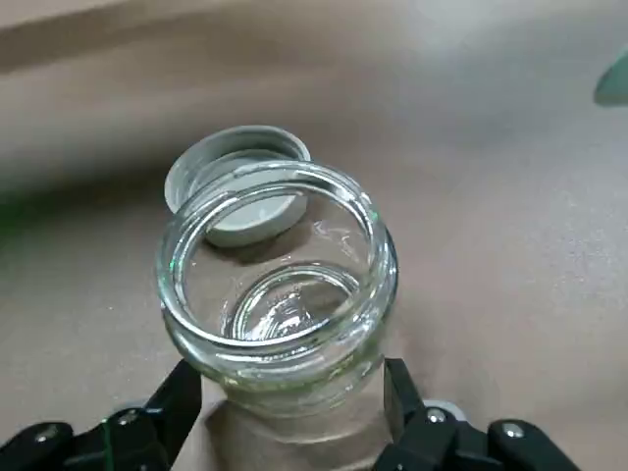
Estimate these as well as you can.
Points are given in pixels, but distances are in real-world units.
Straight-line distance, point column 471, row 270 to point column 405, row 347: 2 in.
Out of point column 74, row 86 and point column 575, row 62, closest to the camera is point column 575, row 62.
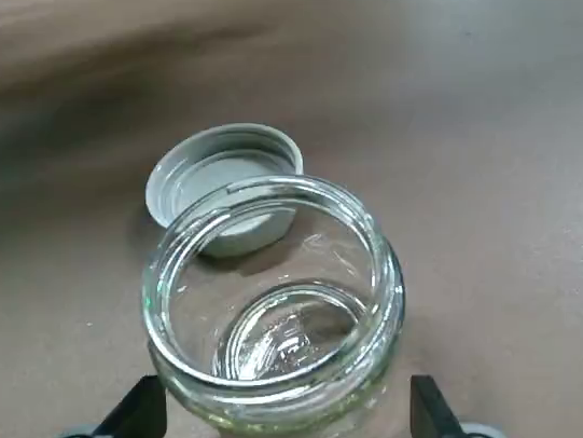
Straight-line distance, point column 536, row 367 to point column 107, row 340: 7 in.
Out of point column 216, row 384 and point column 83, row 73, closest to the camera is point column 216, row 384.
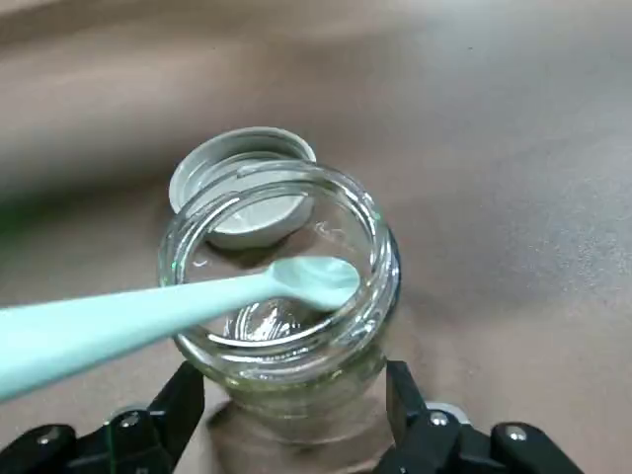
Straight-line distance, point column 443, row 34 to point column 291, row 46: 5 in.
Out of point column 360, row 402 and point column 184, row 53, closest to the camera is point column 360, row 402.
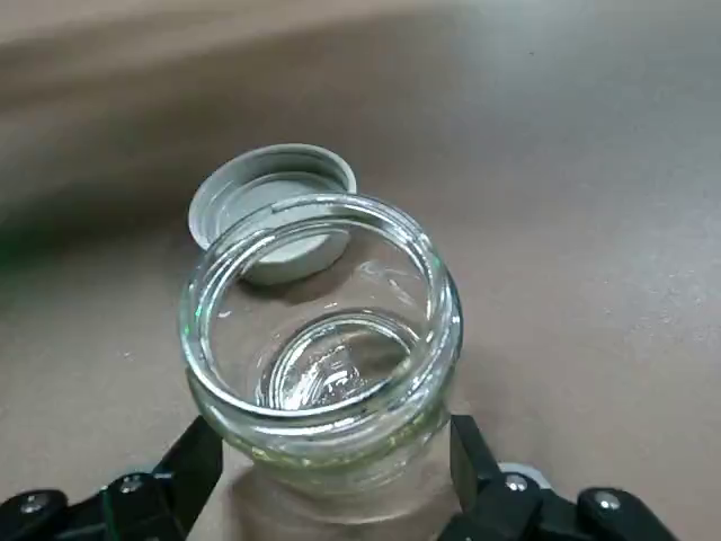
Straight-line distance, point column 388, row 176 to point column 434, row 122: 2 in.
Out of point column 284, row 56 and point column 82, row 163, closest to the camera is point column 82, row 163.
